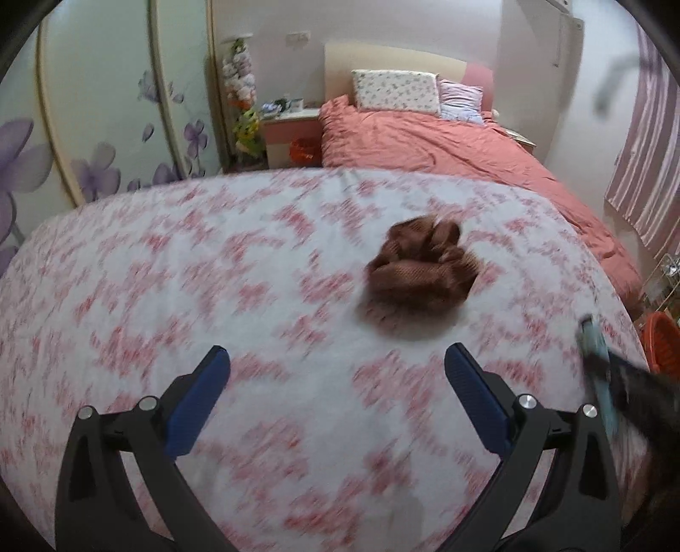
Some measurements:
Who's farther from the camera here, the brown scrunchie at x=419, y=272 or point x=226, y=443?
The brown scrunchie at x=419, y=272.

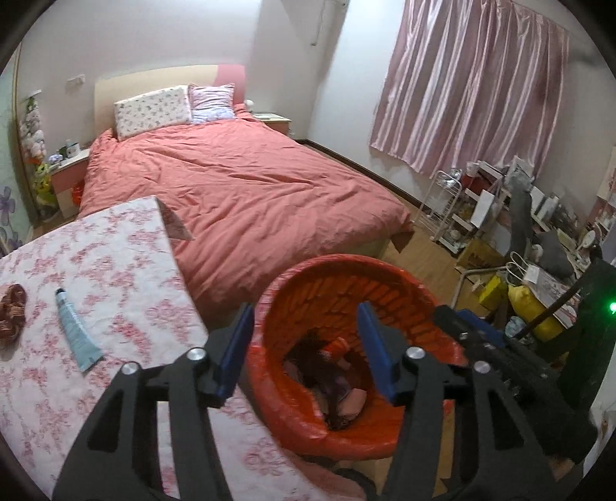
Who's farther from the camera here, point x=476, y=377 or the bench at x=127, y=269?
The bench at x=127, y=269.

